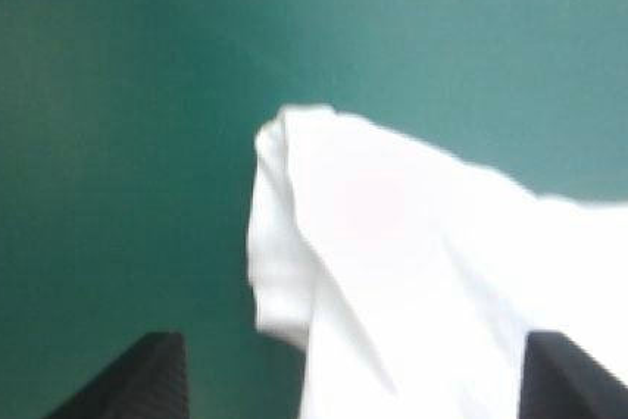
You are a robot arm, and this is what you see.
Q: Lateral shift needed to align the end effector with the whole T-shirt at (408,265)?
[A] left 2 cm [B] right 2 cm
A: B
Q: What's the approach-axis offset to the whole T-shirt from the fingertips?
[A] 23 cm [B] 14 cm
A: B
